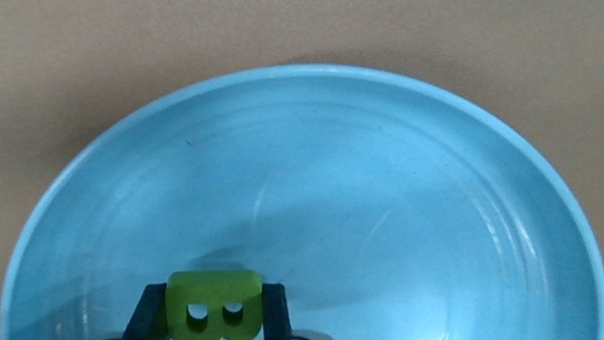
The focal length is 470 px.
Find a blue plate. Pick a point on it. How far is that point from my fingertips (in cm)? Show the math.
Where the fingertips would meet: pixel (214, 312), depth ≈ 16.4 cm
Blue plate: pixel (419, 233), depth ≈ 16.1 cm
Ahead = object depth − fingertip depth = 16.1 − 16.4 = -0.3 cm
Right of the fingertips ≈ 7.1 cm
Down from the fingertips ≈ -2.8 cm
Straight-line distance = √(ahead² + right² + down²) = √((-0.3)² + 7.1² + (-2.8)²) = 7.6 cm
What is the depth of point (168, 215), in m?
0.162
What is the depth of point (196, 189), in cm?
15.9
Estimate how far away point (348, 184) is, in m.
0.158
